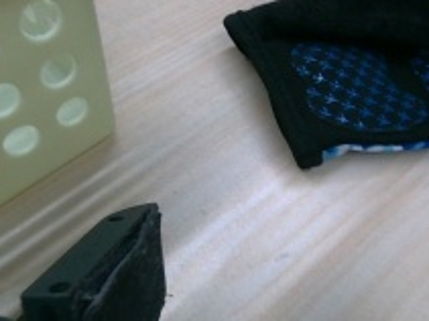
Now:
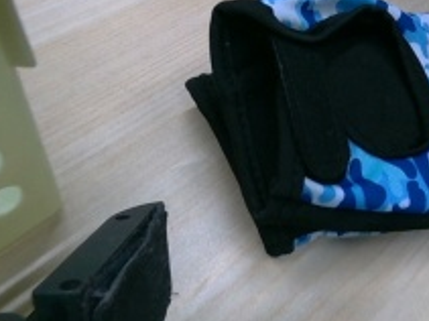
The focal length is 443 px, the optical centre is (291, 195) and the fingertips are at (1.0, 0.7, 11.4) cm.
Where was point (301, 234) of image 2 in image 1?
[329, 147]
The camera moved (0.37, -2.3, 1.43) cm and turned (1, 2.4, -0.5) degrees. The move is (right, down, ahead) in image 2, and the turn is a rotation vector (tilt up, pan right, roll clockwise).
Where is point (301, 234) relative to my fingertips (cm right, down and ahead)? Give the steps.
In image 1: (329, 147)
Lens distortion: small
Corrected for the turn = (329, 147) rotated by (-1, -2.4, 0.5) degrees = (311, 155)
Shift in y = 155 - 234 = -79 px
Pixels from centre = 155 - 195 = -40 px
Depth = (focal length * move down - pixels from centre * move ahead) / shift = (443 * (-2.3) - (-40) * 1.43) / (-79) = (-1018.9 - (-57.2)) / (-79) = -961.7 / (-79) = 12.2 cm
Right of the camera = (x - centre x) * depth / focal length = (301 - 291) * 12.2 / 443 = 0.3 cm
Down from the camera = (y - centre y) * depth / focal length = (234 - 195) * 12.2 / 443 = 1.1 cm
Offset = (right, down, depth) - fingertips = (0.3, 1.1, 12.2) - (1.0, 0.7, 11.4) = (-0.7, 0.4, 0.8) cm
Would closing now pinch that exact spot? maybe
